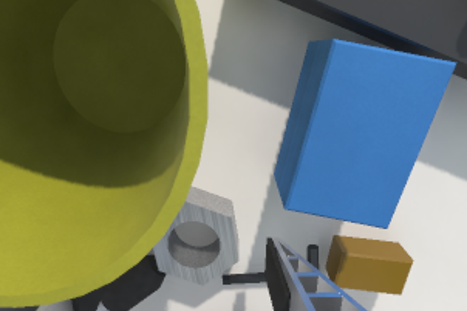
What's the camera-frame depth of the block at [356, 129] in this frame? 12.1 centimeters
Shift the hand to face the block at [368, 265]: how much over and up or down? 8.2 centimeters to the right and 1.2 centimeters down
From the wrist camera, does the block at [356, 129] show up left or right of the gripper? Right
